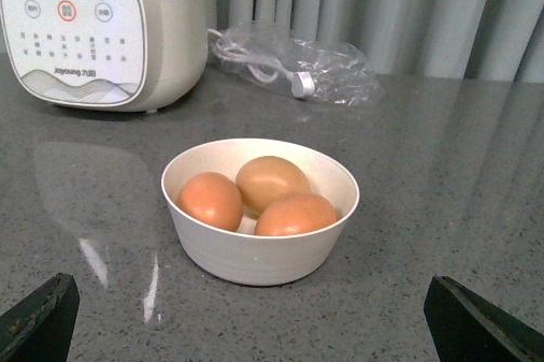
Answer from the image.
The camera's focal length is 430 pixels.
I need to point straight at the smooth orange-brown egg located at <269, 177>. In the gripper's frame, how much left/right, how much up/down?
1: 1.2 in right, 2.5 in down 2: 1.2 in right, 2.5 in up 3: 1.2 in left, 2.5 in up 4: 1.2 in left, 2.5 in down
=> 1
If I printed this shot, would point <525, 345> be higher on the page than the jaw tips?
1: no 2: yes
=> 1
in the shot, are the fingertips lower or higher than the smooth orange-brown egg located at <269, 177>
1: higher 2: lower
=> 2
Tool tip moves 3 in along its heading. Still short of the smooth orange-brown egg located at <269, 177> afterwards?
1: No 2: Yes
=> 2
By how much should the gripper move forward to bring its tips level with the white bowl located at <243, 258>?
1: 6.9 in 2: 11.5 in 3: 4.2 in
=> 3
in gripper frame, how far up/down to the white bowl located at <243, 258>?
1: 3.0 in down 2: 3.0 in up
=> 1
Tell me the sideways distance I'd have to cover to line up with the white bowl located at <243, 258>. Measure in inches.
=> 0.4 in right.
